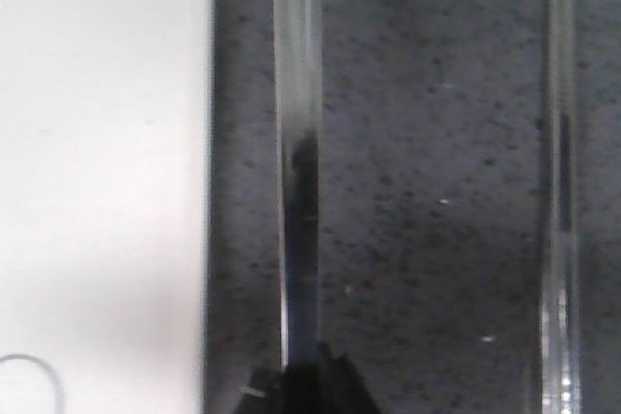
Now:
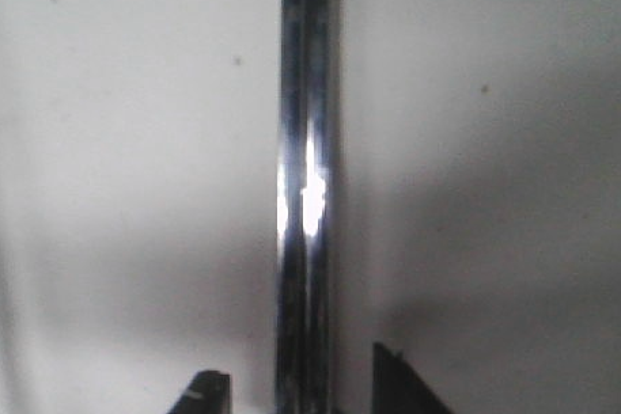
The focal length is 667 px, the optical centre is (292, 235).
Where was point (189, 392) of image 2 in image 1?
on the gripper
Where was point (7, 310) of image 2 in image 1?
out of view
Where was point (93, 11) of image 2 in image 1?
out of view
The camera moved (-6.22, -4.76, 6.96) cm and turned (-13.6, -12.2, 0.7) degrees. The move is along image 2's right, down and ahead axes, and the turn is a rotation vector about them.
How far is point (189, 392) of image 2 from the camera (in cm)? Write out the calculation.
In image 1: it moves with the camera, so can't triangulate
Depth by eye: about 10.3 cm
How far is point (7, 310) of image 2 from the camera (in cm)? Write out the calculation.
In image 1: out of view, so can't triangulate
Depth by eye: about 13.9 cm
